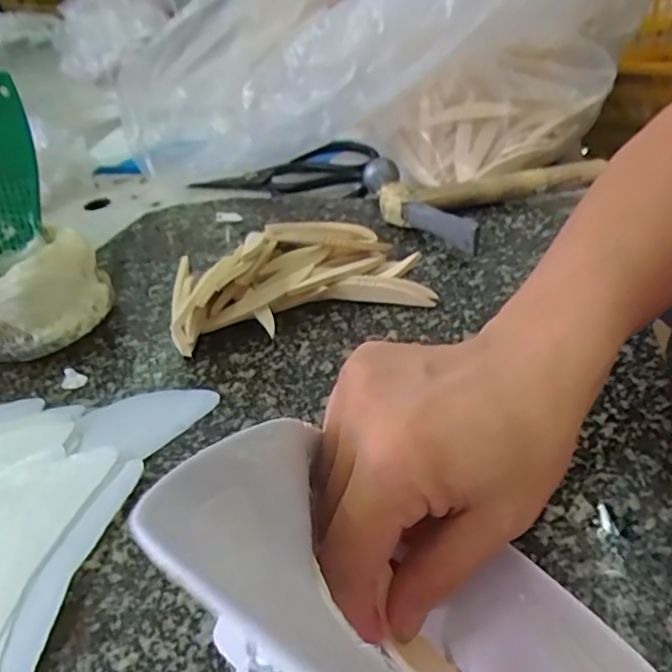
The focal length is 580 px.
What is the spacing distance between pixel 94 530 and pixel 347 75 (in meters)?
0.384

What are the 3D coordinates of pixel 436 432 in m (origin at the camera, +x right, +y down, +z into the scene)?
(0.028, 0.027, 0.160)

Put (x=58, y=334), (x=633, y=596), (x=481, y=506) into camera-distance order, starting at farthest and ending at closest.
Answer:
(x=58, y=334), (x=633, y=596), (x=481, y=506)

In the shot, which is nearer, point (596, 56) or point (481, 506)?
point (481, 506)

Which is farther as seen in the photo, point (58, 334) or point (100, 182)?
point (100, 182)

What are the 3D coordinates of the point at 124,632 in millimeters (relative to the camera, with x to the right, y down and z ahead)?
(-79, 111, 216)

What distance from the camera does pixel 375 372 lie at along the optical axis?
18.8 centimetres

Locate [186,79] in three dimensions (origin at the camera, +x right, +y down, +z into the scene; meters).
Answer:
(-0.153, -0.261, 0.588)

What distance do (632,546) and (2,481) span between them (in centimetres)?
27.3

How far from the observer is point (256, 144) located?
19.66 inches

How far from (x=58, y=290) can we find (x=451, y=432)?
0.847 ft

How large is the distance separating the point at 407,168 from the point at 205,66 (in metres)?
0.260

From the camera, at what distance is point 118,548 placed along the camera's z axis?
0.243m

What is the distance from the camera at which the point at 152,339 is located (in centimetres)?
35.1

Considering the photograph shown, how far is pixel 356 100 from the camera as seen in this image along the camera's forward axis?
465 mm

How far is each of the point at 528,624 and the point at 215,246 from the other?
0.334m

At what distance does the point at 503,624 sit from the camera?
18.5 cm

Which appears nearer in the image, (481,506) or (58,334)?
(481,506)

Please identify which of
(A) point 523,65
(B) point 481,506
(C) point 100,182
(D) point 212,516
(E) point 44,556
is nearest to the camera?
(D) point 212,516

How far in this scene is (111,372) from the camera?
1.076 feet

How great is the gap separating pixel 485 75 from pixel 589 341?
1.195 ft

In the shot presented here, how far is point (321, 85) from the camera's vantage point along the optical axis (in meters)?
0.477

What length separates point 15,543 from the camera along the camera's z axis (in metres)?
0.242
